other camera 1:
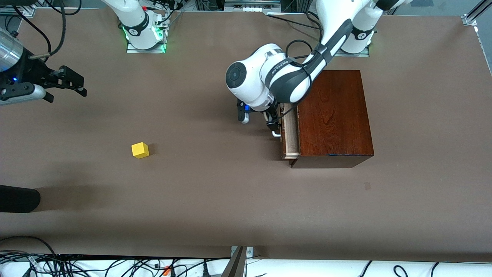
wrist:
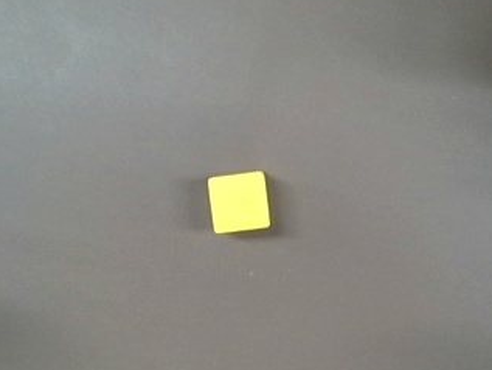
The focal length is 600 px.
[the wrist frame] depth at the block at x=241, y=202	53.3 centimetres.
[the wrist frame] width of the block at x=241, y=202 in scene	5.3 centimetres.
